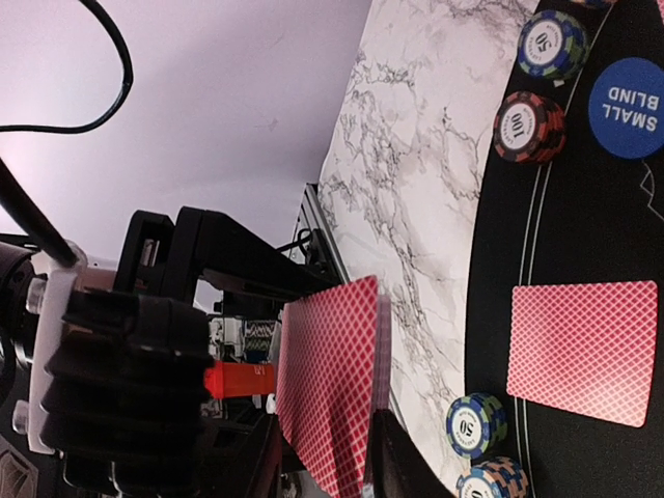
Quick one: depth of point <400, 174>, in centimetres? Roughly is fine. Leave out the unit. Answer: 32
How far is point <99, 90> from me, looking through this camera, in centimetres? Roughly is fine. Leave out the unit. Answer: 44
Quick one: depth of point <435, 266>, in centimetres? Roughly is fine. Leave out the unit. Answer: 27
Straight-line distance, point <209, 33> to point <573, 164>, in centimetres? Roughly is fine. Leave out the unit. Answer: 49
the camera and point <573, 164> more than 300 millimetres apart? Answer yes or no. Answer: no
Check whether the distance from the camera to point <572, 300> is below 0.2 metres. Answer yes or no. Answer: yes
